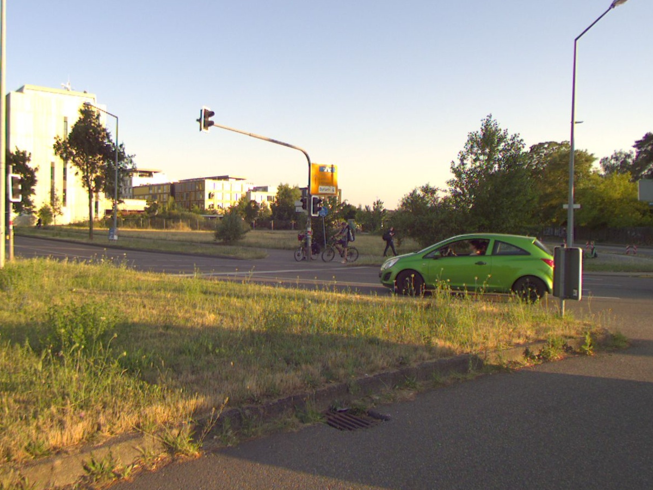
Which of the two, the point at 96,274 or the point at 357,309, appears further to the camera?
the point at 96,274

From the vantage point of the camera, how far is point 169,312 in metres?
7.71

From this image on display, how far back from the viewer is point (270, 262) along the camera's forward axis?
24.6 meters

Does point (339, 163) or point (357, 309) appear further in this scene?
point (339, 163)

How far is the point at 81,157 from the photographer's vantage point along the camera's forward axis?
4019cm

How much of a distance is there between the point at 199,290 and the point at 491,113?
26.2m

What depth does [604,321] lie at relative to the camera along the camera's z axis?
932 cm

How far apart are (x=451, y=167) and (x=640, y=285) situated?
1689 centimetres

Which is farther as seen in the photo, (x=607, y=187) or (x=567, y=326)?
(x=607, y=187)

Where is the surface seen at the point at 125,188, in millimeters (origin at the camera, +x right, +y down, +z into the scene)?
(-17259, -4724, 44480)

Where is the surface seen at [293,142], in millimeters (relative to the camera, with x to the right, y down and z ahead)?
(-1585, -4641, 25465)

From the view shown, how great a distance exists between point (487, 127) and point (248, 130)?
611 inches

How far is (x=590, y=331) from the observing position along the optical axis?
25.4ft

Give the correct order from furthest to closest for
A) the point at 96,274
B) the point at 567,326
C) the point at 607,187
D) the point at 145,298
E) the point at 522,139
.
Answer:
the point at 607,187 → the point at 522,139 → the point at 96,274 → the point at 145,298 → the point at 567,326

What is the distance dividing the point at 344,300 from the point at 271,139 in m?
16.0

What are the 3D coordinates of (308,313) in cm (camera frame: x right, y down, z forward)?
(-28, 95, 784)

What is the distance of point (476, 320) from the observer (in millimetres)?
7558

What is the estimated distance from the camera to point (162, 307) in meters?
8.14

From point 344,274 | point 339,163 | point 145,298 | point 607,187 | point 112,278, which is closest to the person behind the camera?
point 145,298

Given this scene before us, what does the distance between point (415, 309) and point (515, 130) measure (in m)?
26.5

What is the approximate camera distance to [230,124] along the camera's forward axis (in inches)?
884

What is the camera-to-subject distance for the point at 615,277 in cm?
1967

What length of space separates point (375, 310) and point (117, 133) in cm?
3618
